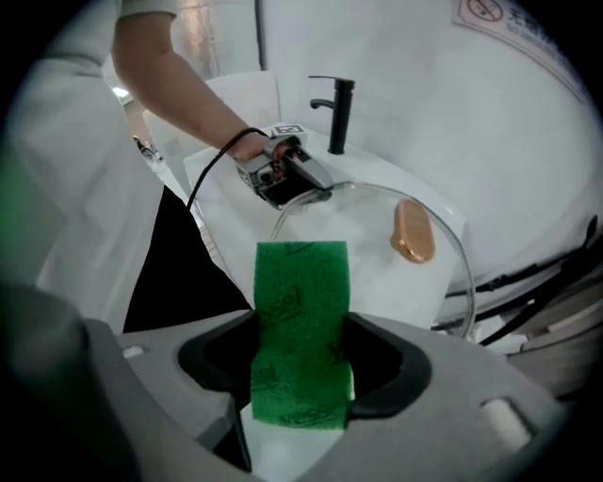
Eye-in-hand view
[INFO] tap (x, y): x=338, y=114
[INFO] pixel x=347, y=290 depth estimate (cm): 8.8
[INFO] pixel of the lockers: can't see any lockers
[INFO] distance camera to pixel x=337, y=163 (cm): 31.8
